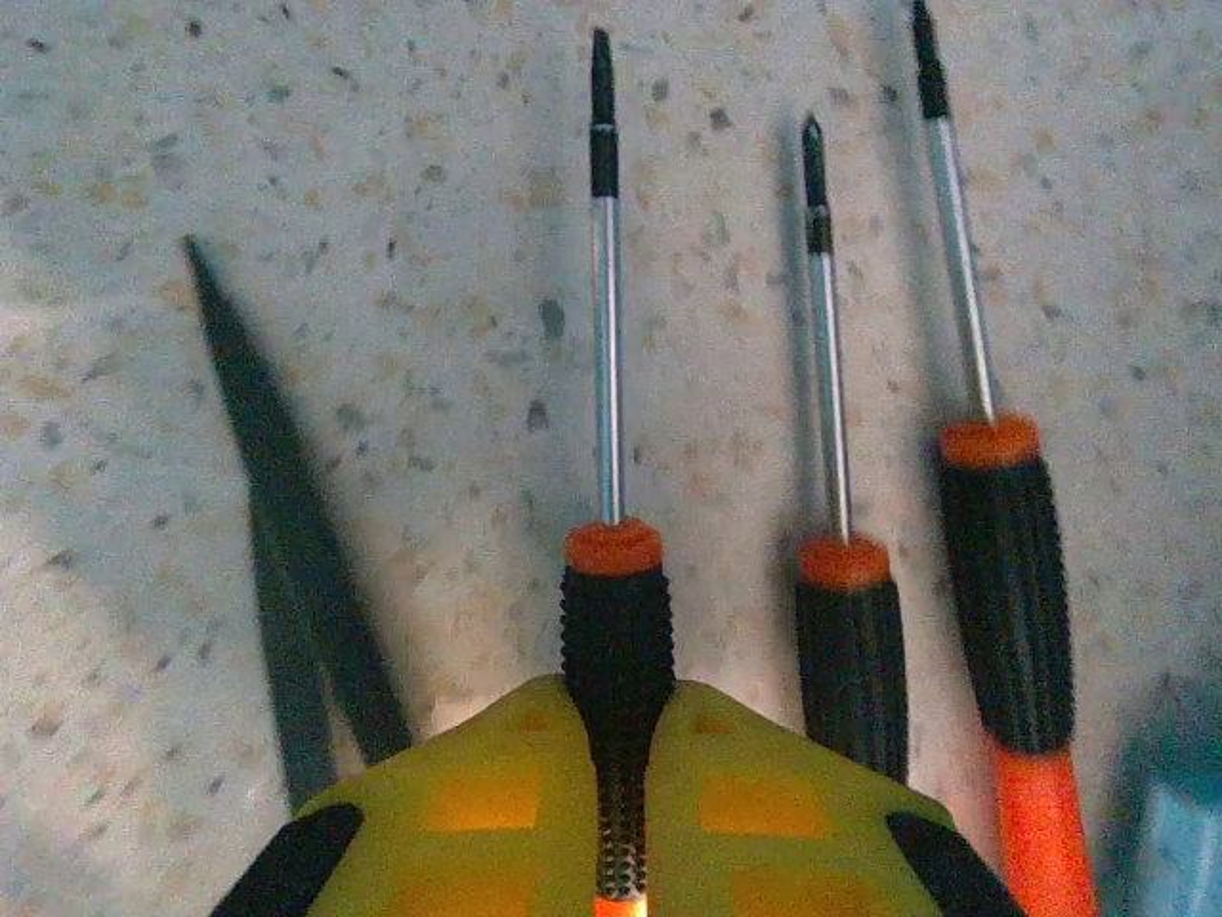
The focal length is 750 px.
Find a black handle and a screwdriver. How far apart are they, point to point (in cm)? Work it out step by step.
Black handle: pixel (850, 631), depth ≈ 9.3 cm
Screwdriver: pixel (999, 511), depth ≈ 9.0 cm
Gap across the image ≈ 2.3 cm
Depth gap = 9.3 - 9.0 = 0.3 cm
Straight-line distance = sqrt(gap across the image^2 + depth gap^2) = sqrt(2.3^2 + 0.3^2) = 2.3 cm
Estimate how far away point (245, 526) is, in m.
0.09
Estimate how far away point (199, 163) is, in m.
0.08
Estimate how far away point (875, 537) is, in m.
0.10
